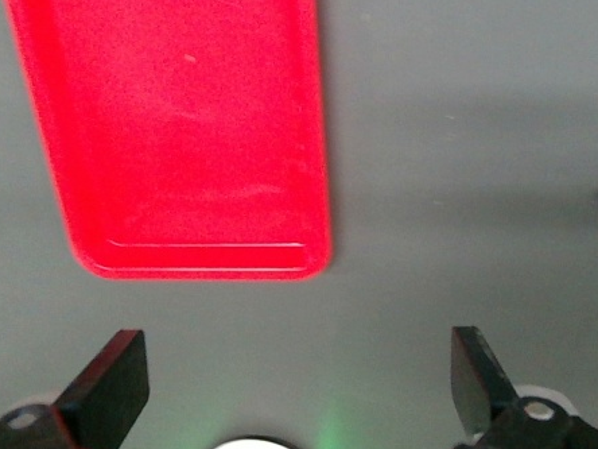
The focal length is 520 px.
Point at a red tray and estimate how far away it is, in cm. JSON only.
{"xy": [182, 92], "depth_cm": 48.9}
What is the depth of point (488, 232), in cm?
51.4
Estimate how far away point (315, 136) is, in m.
0.47
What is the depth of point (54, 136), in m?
0.50
